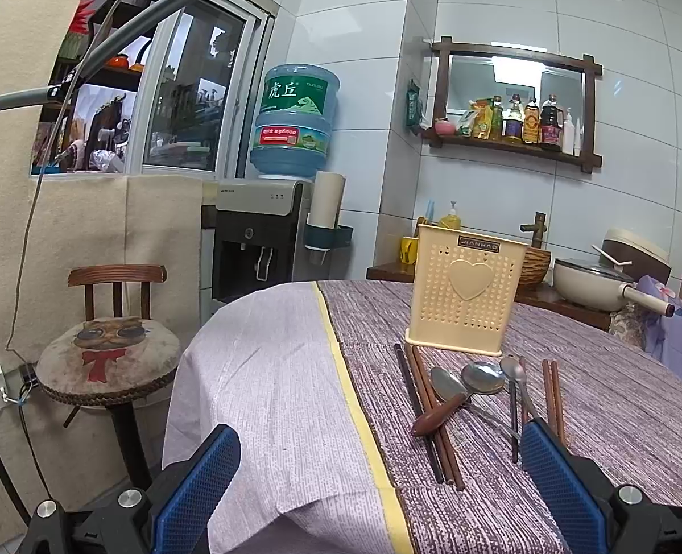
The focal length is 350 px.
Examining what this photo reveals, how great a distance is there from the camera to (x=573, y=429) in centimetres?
24.0

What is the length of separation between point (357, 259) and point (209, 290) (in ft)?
1.714

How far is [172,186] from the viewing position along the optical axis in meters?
0.944

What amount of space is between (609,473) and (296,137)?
3.519ft

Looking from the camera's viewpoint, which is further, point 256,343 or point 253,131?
point 253,131

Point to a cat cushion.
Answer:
(108, 349)

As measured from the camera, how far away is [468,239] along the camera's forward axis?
39.7 cm

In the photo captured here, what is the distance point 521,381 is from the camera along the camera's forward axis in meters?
0.322

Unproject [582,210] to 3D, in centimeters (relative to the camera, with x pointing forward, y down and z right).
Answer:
(115.6, -30.5, 96.2)

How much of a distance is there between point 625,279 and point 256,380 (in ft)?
3.380

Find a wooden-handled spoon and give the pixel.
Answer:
(438, 412)

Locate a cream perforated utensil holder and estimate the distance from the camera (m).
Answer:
[464,298], 0.411 m

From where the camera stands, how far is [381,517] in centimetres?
15.2

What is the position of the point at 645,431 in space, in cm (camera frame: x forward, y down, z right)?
(22.0, 14.4, 30.0)

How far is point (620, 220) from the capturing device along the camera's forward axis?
1.081 metres

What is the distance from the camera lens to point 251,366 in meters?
0.326

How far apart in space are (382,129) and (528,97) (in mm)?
704

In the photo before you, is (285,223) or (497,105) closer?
(285,223)

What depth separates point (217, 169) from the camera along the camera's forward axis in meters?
1.134

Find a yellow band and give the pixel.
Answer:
(362, 420)

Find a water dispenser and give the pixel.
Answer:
(259, 238)

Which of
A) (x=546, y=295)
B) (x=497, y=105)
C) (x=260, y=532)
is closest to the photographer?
(x=260, y=532)
